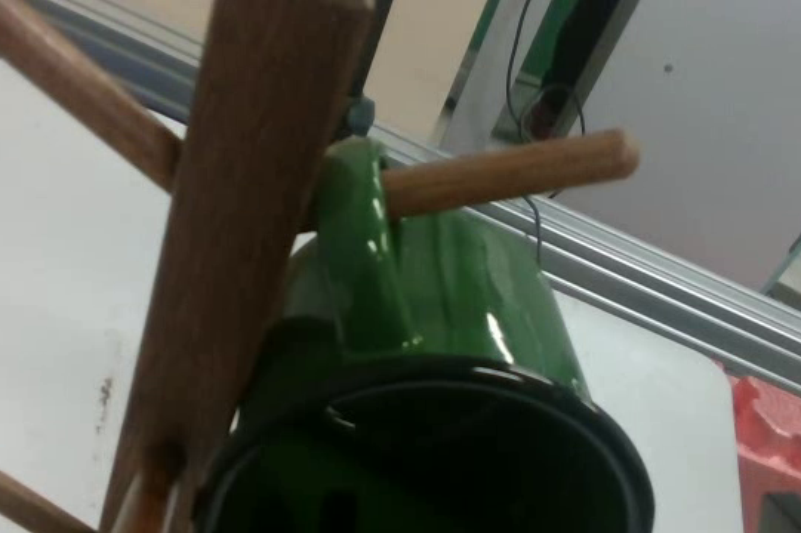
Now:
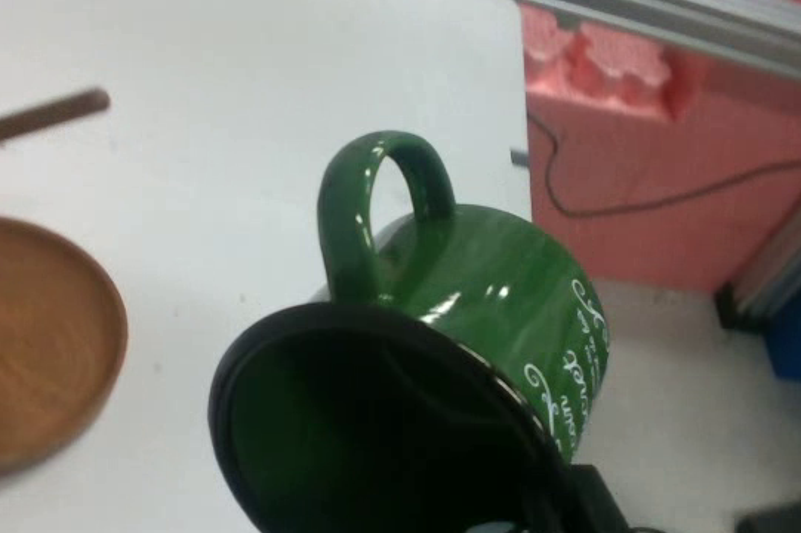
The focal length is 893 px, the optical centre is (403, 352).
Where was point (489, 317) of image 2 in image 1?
out of view
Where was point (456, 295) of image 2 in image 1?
out of view
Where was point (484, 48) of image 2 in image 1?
[694, 423]
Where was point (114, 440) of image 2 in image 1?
out of view
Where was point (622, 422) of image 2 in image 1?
out of view
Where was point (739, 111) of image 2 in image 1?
out of view
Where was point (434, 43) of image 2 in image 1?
[640, 410]
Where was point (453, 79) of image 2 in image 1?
[661, 456]
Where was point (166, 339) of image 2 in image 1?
out of view
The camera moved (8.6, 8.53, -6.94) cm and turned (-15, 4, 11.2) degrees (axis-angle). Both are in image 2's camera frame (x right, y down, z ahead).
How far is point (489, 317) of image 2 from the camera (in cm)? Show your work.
In image 1: out of view, so can't triangulate
Depth ≈ 17.3 cm
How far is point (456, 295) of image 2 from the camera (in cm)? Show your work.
In image 1: out of view, so can't triangulate
Depth ≈ 17.4 cm
